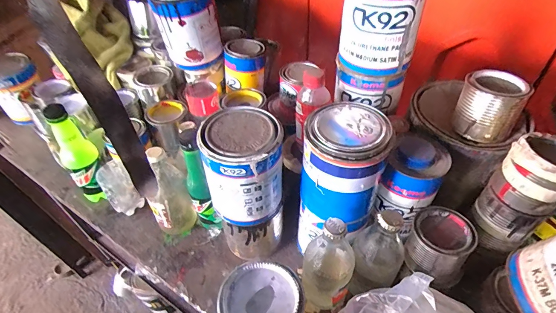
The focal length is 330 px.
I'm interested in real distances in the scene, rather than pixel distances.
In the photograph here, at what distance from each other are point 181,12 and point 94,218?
39.6cm

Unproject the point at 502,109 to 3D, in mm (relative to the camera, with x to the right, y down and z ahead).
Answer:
(278, -58, 406)

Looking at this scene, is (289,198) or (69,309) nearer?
(289,198)

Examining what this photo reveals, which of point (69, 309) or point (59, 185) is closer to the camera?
point (59, 185)

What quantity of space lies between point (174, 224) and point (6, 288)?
1.544m

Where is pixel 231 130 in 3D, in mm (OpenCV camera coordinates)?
(-58, -32, 404)

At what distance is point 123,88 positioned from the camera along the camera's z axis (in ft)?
2.169

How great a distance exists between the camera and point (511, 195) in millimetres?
395

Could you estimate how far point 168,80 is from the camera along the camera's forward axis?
627 mm

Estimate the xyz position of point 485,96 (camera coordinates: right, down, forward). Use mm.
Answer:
(265, -77, 418)

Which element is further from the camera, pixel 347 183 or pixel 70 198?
pixel 70 198

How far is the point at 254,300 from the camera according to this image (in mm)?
391

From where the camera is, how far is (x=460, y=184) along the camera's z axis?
469 mm

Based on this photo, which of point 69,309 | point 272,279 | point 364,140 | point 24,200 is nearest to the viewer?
point 364,140

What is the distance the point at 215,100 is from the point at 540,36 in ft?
2.383

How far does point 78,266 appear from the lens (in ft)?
4.906

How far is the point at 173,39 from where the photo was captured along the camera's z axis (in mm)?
553

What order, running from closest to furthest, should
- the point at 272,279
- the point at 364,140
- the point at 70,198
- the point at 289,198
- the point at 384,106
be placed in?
the point at 364,140, the point at 272,279, the point at 384,106, the point at 289,198, the point at 70,198

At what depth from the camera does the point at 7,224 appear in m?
1.716

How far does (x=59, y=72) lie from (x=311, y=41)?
0.717 meters

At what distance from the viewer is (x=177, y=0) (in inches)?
19.77

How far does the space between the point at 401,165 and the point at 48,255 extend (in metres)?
1.778

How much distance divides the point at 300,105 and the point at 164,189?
0.801 ft
